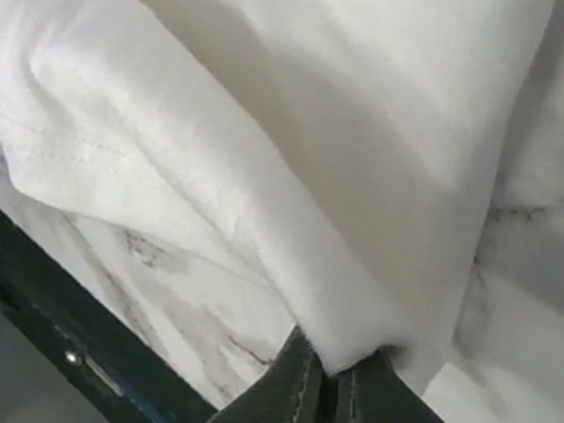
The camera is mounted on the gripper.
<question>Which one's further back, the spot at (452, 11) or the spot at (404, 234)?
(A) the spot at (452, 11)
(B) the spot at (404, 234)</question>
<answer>B</answer>
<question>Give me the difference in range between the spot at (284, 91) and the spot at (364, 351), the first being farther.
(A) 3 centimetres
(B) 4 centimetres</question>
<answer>B</answer>
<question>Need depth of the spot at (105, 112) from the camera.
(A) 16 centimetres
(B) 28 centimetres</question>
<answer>A</answer>
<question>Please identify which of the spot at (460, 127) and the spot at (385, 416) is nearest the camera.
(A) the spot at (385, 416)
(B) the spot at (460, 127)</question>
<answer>A</answer>
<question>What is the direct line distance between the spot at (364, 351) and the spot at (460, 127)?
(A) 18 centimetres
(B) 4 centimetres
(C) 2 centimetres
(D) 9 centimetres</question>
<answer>B</answer>
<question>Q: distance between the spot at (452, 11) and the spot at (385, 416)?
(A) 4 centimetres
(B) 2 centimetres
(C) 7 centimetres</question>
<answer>C</answer>
